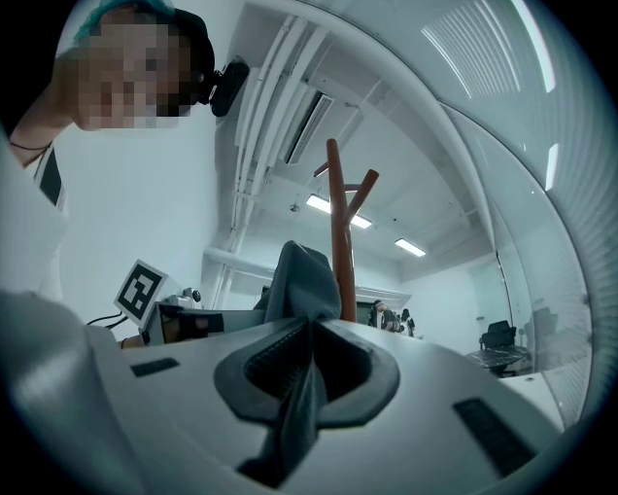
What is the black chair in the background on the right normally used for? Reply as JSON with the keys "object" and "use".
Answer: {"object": "black chair", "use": "sitting on"}
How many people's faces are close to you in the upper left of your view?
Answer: Just one
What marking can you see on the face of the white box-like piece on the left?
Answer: It has a blocky black-and-white square pattern, like a fiducial marker.
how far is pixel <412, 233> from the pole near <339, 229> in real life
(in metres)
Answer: approx. 3.78 metres
